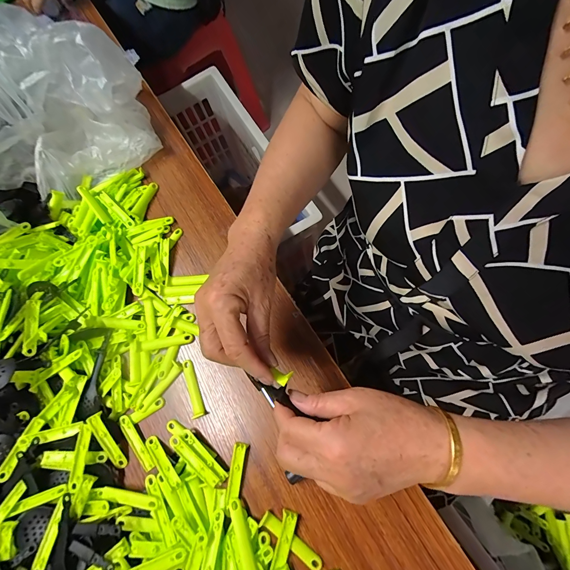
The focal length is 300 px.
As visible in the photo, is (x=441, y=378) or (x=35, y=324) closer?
(x=35, y=324)

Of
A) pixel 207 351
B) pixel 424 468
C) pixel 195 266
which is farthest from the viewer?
pixel 195 266

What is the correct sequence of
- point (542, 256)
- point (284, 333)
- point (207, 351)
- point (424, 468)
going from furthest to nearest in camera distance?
point (284, 333) > point (207, 351) > point (424, 468) > point (542, 256)

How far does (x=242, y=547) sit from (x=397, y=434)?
236 mm

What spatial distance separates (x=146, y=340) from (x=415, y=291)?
0.358 m

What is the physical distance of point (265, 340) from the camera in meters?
0.291

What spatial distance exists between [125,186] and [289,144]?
12.29 inches

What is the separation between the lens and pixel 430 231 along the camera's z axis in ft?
0.772

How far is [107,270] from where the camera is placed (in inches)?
17.77

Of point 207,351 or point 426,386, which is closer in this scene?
point 207,351

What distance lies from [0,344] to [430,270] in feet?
1.705

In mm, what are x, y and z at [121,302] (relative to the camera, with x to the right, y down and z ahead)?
(-241, 26, 448)

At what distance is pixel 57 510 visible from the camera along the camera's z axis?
0.351 meters

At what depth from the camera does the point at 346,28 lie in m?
0.242

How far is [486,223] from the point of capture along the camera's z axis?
0.202 meters

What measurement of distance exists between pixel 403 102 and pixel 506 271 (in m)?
0.137

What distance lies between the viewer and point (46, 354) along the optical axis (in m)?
0.415

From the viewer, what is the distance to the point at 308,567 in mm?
325

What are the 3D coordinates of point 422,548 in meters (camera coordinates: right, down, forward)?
(0.143, 0.275, 0.317)

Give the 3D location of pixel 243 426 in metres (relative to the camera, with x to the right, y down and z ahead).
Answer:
(-0.052, 0.177, 0.380)

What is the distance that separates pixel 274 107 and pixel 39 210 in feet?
4.124

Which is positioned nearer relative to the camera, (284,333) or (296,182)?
(296,182)

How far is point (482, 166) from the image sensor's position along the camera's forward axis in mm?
192
